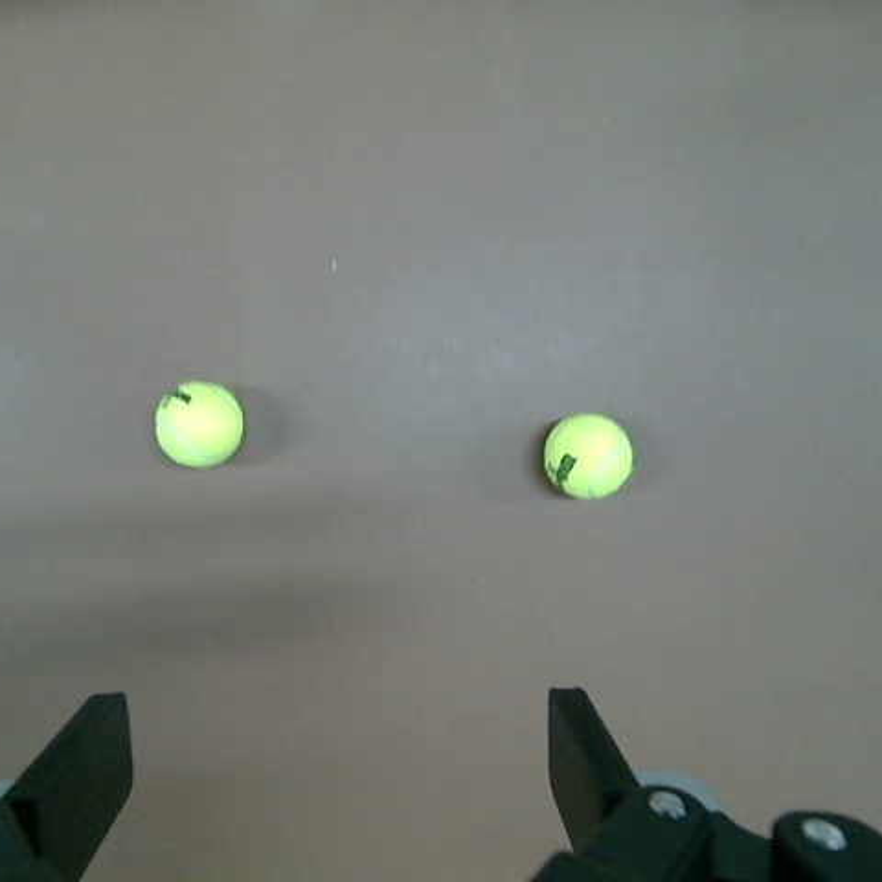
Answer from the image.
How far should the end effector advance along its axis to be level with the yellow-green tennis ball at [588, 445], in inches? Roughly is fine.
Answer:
~15 in.
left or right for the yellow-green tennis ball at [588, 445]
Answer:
Right.
